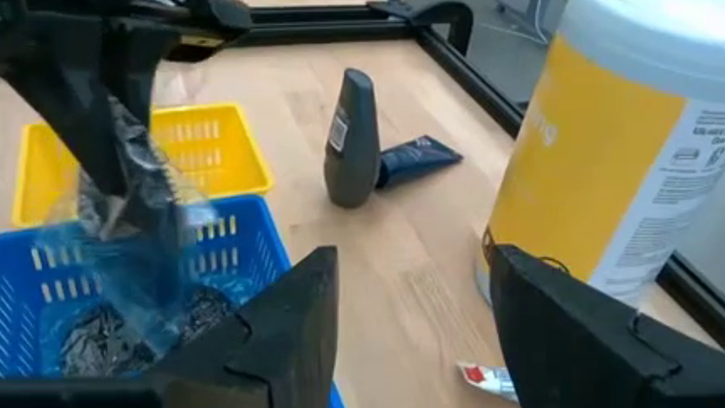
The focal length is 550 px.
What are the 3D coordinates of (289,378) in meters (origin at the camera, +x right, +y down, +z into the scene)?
(-0.009, 0.021, 0.066)

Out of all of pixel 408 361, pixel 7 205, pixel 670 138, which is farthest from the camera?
pixel 7 205

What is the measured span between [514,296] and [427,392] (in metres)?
0.25

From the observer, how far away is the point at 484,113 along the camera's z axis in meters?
0.59

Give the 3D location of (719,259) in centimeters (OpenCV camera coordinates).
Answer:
(120.5, 18.6, 183.9)

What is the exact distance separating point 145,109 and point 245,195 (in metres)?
0.10

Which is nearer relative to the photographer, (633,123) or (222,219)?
(633,123)

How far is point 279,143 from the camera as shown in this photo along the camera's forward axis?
494 mm

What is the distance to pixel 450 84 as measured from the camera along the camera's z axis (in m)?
0.63

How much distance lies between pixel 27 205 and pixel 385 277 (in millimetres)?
232

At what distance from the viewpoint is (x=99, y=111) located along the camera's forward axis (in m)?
0.24

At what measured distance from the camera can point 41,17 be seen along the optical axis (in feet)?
0.70

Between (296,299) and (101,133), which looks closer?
(296,299)

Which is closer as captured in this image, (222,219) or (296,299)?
(296,299)

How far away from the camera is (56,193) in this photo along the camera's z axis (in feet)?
1.26

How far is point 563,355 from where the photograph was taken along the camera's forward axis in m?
0.08

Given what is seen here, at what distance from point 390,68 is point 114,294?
0.45 meters

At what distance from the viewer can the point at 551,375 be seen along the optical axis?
8.1 centimetres

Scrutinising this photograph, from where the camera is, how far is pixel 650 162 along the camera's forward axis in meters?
0.26

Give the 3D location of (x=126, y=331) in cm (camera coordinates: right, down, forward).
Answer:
(-13.2, 7.1, 30.5)

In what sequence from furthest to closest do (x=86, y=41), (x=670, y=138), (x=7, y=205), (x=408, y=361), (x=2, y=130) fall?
(x=2, y=130)
(x=7, y=205)
(x=408, y=361)
(x=670, y=138)
(x=86, y=41)

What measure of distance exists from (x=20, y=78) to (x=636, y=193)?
0.30 meters

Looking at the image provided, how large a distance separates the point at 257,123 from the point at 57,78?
284 millimetres
